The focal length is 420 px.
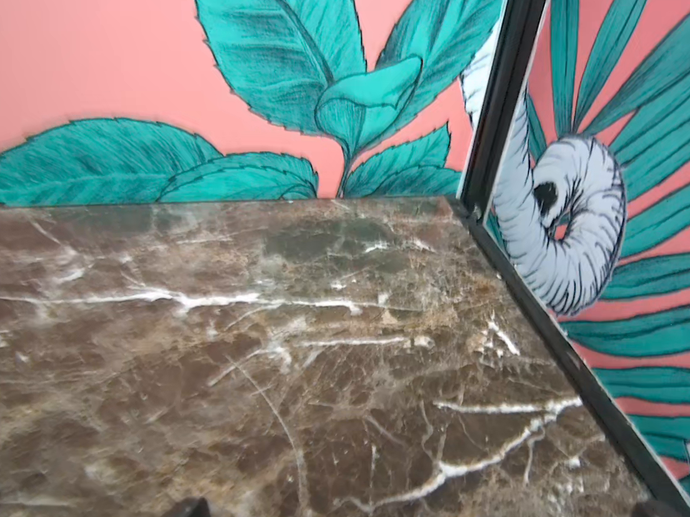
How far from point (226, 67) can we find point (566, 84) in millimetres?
341

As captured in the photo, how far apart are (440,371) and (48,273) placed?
1.059ft

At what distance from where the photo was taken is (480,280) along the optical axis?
15.76 inches

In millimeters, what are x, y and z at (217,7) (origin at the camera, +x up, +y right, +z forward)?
(216, -111, 425)

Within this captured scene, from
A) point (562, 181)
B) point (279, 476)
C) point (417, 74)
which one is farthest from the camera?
point (417, 74)

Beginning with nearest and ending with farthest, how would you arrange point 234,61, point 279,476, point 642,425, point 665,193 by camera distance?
point 279,476 → point 665,193 → point 642,425 → point 234,61

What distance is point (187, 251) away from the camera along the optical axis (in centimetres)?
41.3

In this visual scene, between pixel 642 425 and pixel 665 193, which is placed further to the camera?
pixel 642 425

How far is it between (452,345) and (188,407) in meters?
0.195

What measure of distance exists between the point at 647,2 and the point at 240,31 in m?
0.360

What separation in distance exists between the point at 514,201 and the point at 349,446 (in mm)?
361

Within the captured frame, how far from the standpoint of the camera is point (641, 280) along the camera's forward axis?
0.319 metres

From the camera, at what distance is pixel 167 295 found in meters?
0.368

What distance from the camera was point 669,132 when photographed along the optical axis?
0.289m

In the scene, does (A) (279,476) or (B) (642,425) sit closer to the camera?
(A) (279,476)

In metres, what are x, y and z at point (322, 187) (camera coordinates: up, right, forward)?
(0.081, -0.022, 0.536)

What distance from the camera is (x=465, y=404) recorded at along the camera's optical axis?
292mm

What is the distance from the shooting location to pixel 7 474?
25.8 centimetres

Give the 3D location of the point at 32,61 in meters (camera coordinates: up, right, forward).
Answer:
(0.161, -0.266, 0.431)

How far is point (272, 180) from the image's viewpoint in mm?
522

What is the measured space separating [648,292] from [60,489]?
1.373ft

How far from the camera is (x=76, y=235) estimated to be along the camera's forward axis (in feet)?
1.390

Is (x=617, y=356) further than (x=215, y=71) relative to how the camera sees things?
No
